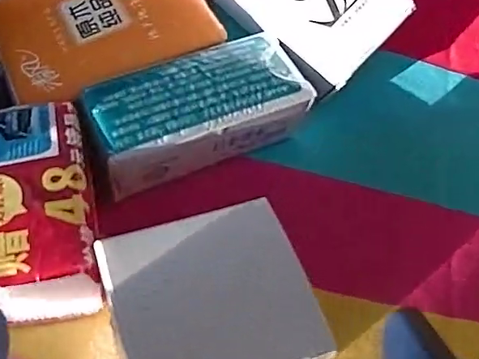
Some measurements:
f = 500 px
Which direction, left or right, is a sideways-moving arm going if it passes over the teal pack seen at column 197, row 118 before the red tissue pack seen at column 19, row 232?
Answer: Left
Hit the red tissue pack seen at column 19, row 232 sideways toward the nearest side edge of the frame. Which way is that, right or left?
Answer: Left
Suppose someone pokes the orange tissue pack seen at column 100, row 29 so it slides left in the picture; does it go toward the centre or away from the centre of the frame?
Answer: Away from the centre
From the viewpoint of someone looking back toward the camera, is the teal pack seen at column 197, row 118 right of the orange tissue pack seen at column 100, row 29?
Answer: No
